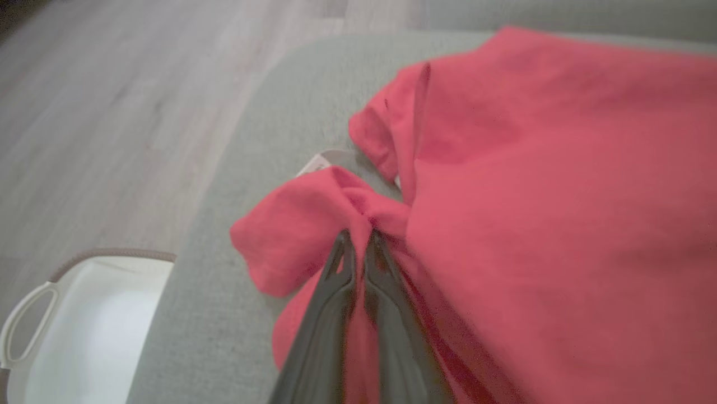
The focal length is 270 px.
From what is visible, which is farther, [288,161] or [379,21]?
[379,21]

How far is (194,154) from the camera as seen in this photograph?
0.691 m

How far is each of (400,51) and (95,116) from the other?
3.293ft

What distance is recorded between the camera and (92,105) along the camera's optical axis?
31.36 inches

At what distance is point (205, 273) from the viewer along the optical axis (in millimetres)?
150

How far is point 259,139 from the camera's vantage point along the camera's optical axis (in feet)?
0.627

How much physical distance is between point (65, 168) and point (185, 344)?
924 millimetres

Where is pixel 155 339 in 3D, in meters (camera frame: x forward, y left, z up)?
(0.141, 0.108, -0.066)

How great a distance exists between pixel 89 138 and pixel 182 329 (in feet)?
3.078

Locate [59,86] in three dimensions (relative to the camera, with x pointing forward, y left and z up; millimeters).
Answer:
(857, 1011, 431)

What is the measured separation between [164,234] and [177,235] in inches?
1.46

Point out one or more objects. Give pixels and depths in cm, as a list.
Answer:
- white basket (84, 330): 39.1 cm

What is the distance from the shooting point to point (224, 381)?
0.399 feet

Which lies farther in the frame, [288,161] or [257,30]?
[257,30]

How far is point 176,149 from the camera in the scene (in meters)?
0.693

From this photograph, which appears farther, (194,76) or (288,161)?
(194,76)

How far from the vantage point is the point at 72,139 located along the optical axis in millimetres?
738

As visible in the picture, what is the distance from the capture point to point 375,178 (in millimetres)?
155
